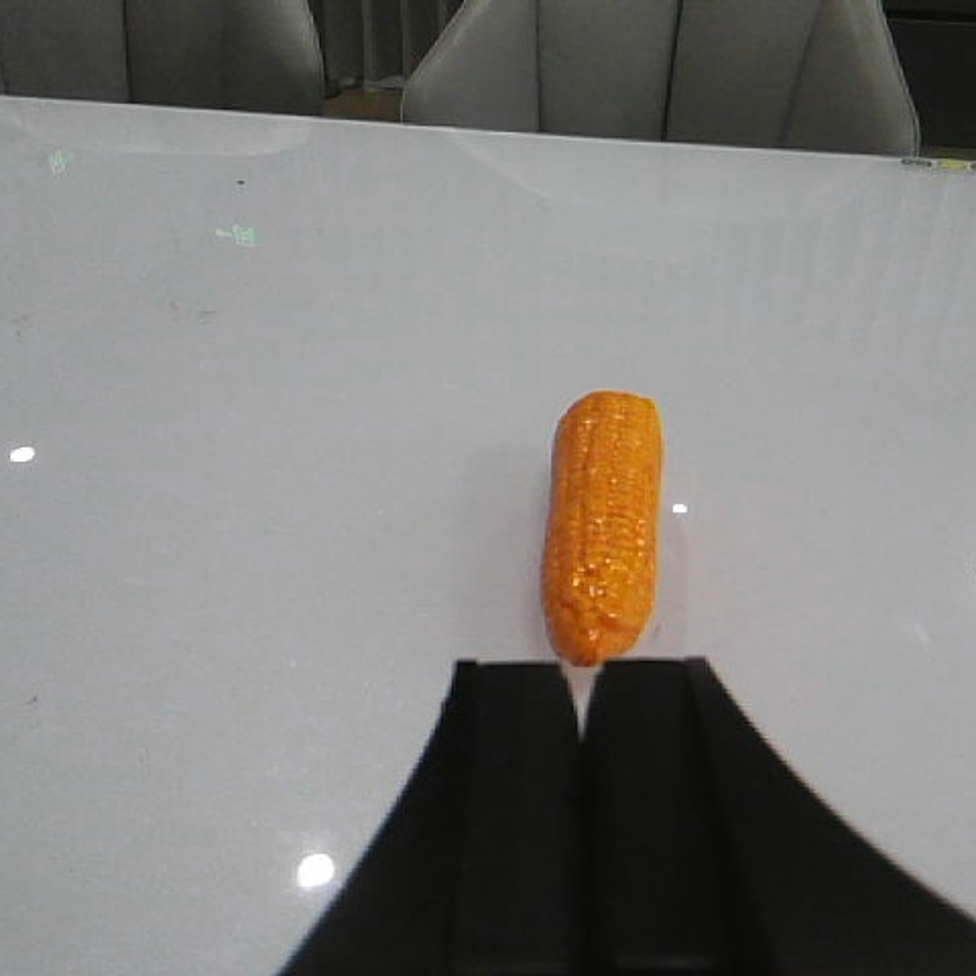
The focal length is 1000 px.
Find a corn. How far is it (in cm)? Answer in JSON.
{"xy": [606, 456], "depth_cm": 36.5}
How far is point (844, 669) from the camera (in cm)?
34.2
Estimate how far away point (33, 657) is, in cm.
33.1
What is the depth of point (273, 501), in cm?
40.8
